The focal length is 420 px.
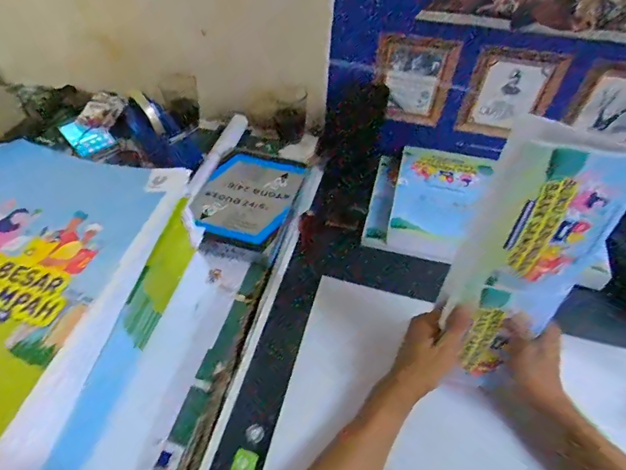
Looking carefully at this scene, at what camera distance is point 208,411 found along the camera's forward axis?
1.545 ft

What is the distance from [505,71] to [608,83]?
0.15 m

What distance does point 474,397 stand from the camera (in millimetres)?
505

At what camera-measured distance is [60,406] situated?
297mm

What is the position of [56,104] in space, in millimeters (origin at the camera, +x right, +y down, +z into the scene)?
(-511, -260, 803)

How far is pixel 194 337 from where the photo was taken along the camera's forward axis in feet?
1.70

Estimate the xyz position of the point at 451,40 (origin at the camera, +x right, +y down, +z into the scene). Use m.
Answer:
(0.195, -0.275, 0.602)

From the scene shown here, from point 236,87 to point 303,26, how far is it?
162mm

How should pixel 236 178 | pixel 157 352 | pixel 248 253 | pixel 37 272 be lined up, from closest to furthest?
pixel 37 272
pixel 157 352
pixel 248 253
pixel 236 178

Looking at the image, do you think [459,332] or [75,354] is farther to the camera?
[459,332]

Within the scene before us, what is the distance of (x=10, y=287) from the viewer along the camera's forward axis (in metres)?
0.35

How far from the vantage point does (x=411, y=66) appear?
67.2 centimetres

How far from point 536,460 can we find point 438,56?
0.55 m

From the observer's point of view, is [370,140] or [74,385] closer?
[74,385]

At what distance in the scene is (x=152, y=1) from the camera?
2.211 ft

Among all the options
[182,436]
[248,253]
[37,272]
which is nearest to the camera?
[37,272]

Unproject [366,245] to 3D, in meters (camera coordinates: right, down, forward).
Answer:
(0.086, 0.018, 0.686)

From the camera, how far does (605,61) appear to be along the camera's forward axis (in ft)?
1.91

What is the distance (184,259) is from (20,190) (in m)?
0.18

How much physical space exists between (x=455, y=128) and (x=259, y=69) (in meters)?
0.36

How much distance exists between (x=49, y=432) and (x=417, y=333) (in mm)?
367

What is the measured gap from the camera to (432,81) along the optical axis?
2.231 ft

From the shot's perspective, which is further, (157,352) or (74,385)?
(157,352)
